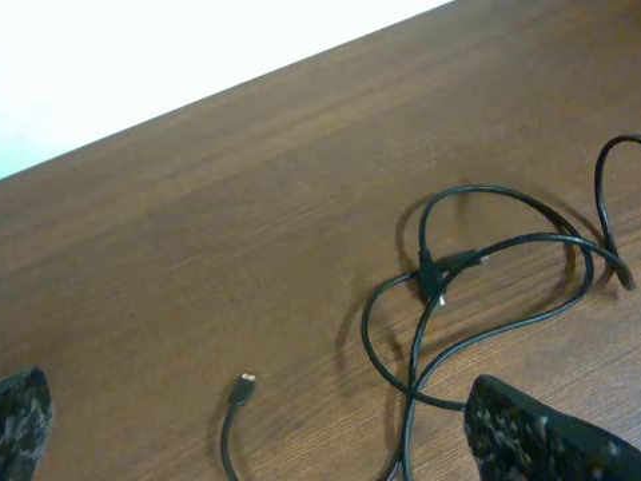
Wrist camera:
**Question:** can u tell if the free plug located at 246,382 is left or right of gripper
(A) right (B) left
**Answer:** B

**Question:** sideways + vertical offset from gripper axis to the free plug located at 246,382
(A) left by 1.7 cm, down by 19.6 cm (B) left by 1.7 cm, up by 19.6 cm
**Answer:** A

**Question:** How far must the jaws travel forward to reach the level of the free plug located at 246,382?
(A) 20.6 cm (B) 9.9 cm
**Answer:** A

